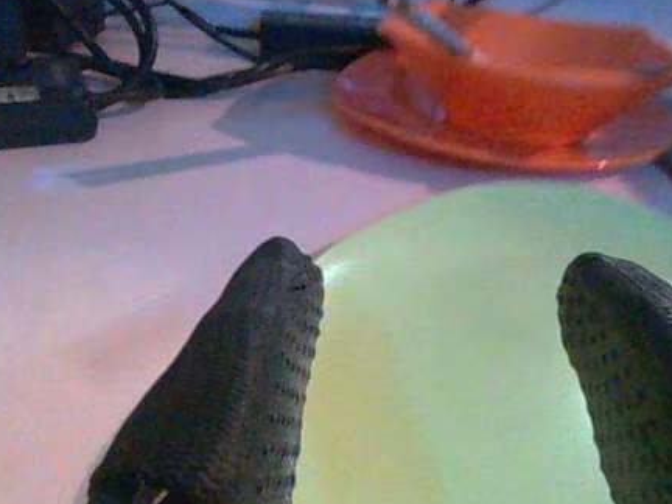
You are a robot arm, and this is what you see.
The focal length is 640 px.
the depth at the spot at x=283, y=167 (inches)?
Roughly 12.9 inches.
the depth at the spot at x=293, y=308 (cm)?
The camera is 8.4 centimetres from the spot at x=293, y=308.
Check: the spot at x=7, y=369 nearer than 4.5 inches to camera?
No
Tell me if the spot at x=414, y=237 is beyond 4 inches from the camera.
Yes
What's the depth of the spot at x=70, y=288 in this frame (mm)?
About 231 millimetres from the camera.
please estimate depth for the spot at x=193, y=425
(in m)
I'd estimate 0.063 metres.
